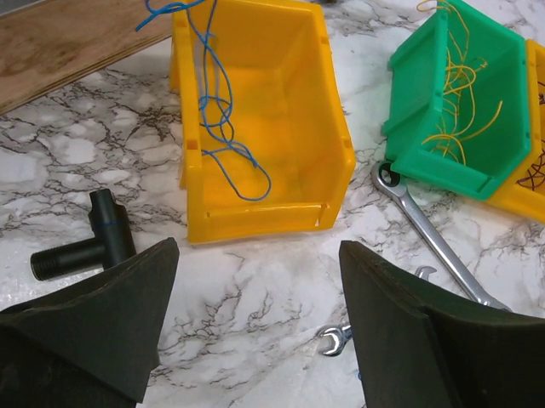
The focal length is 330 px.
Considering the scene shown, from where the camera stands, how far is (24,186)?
0.238 meters

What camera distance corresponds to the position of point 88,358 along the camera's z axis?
0.250 ft

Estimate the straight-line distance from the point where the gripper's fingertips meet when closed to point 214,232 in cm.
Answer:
10.1

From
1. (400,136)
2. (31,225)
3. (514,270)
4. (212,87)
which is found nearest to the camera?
(31,225)

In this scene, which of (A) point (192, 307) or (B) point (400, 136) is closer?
(A) point (192, 307)

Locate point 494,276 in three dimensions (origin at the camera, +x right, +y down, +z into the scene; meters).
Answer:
(0.248, 0.078, 0.372)

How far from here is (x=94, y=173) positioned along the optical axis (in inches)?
10.08

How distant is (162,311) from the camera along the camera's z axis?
4.93 inches

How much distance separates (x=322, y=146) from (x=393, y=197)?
11.8 cm

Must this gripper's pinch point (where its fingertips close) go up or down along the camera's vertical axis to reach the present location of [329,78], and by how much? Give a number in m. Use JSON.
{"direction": "up", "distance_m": 0.119}

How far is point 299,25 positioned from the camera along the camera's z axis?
10.83 inches

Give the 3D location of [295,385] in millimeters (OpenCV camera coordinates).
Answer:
(17, 145, 271)

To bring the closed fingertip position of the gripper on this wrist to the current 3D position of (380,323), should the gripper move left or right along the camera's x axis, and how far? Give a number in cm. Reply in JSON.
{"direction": "right", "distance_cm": 3.7}

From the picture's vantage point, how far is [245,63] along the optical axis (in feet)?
1.027

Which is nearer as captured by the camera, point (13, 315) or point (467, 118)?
point (13, 315)

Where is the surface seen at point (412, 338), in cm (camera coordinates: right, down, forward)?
(3.1, 3.0, 7.5)

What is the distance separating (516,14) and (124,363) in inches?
26.96

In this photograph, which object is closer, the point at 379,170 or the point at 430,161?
the point at 430,161

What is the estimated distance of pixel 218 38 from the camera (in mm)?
275

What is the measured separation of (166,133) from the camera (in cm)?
28.3

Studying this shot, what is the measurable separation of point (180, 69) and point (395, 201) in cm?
24.3

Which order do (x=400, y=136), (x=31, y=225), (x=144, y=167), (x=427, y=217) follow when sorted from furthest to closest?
(x=427, y=217) → (x=400, y=136) → (x=144, y=167) → (x=31, y=225)

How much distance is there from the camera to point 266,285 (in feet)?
0.926

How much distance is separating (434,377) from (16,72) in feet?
1.029

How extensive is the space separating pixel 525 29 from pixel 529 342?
659 mm

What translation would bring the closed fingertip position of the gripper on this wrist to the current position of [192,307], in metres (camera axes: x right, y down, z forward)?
(-0.057, 0.058, 0.109)

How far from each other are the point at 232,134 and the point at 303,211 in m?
0.100
